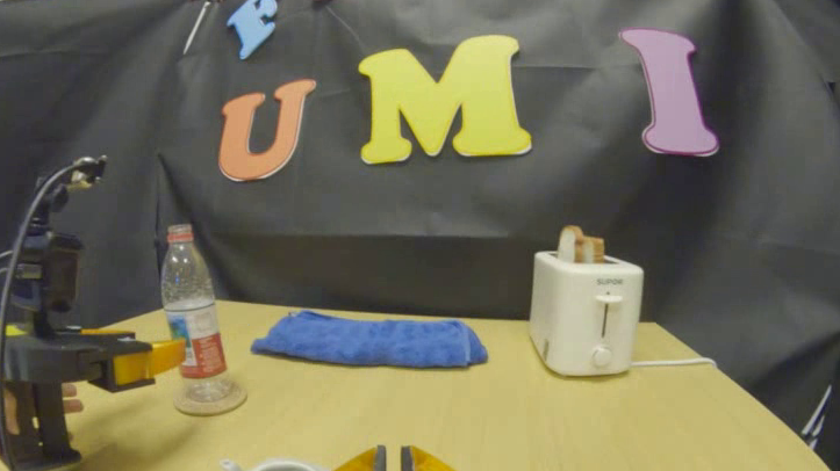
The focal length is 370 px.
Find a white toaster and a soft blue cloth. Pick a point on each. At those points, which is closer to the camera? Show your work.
White toaster: pixel (584, 292), depth ≈ 41.1 cm
Soft blue cloth: pixel (316, 337), depth ≈ 56.4 cm
Compare the depths: 41.1 < 56.4
Closer: white toaster
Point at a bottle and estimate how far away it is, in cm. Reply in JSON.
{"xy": [213, 389], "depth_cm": 38.2}
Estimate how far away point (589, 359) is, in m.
0.422
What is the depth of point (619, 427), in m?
0.309
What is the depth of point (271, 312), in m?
0.785
